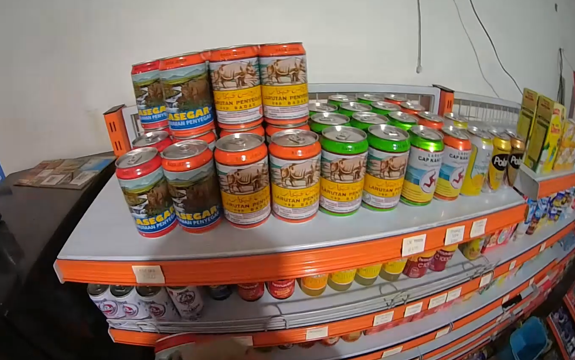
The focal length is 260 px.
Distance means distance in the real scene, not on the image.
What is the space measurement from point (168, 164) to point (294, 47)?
8.42 inches

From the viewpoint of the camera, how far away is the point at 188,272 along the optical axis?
0.978 ft

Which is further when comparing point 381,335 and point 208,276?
point 381,335

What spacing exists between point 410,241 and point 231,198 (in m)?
0.250

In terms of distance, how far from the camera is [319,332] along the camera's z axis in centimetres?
41.6

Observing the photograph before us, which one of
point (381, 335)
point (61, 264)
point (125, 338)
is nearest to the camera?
point (61, 264)

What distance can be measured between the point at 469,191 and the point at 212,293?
1.666ft

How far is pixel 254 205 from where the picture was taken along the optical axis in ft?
1.060

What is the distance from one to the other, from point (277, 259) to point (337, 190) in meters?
0.116

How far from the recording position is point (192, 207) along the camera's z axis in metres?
0.305

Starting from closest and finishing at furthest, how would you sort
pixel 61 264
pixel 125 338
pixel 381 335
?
pixel 61 264 < pixel 125 338 < pixel 381 335

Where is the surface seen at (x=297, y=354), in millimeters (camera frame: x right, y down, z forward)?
(41, 458, 579)

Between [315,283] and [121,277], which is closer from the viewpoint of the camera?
[121,277]

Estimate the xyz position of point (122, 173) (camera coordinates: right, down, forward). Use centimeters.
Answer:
(-19.8, -0.9, 27.1)

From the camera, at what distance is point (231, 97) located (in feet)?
1.035

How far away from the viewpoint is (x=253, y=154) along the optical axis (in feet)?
0.976

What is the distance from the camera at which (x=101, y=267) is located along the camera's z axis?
0.914 ft

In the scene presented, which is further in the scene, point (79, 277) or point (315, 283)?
point (315, 283)

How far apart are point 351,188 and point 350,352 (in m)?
0.517

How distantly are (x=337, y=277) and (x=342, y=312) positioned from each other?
6.9cm

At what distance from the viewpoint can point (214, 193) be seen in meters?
0.321

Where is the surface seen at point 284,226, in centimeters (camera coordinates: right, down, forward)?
(-0.4, 6.1, 34.4)

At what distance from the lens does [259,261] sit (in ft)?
1.014
